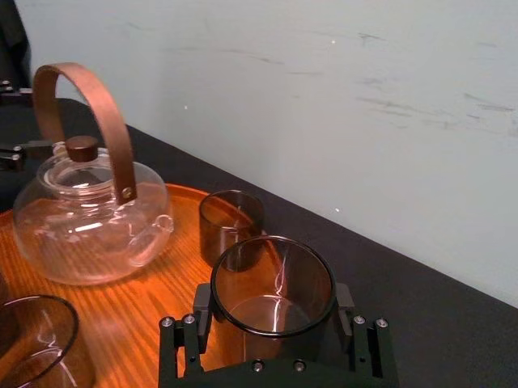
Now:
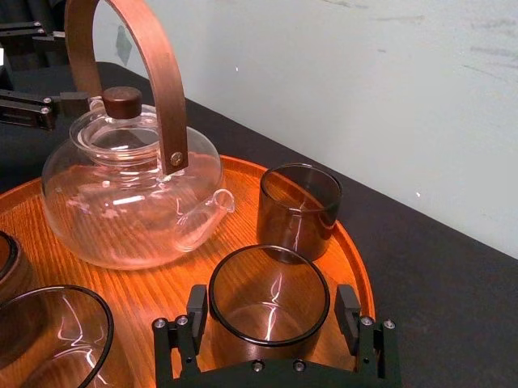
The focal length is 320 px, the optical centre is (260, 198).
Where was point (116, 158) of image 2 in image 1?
[77, 193]
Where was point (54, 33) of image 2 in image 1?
[21, 90]
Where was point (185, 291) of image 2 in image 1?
[139, 299]
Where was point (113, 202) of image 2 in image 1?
[76, 229]
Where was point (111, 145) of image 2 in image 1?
[73, 183]
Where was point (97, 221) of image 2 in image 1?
[62, 245]
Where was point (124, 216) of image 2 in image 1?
[85, 240]
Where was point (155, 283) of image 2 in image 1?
[114, 294]
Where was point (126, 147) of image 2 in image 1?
[86, 184]
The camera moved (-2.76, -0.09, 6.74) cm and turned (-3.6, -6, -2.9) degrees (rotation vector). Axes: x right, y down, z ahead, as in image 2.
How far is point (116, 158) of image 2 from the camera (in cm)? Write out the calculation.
Same point in image 1: (77, 193)
Lens distortion: small
With the camera's turn undone = (77, 193) rotated by (3.6, 6, 2.9) degrees = (119, 166)
Disparity in y = 166 − 158 = 8 px, too small to triangulate
Depth ≈ 21.4 cm
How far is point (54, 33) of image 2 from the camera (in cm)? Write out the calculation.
Same point in image 1: (21, 90)
Lens distortion: small
With the camera's turn undone = (21, 90) rotated by (3.6, 6, 2.9) degrees = (71, 65)
Disparity in y = 65 − 33 = 32 px
Pixels from centre = 65 − 198 = -133 px
Depth = (focal length × move down − pixels from centre × move ahead) ÷ disparity = (320 × (-0.09) − (-133) × 6.74) ÷ 32 = (-28.8 − (-896.42)) ÷ 32 = 867.62 ÷ 32 = 27.1 cm
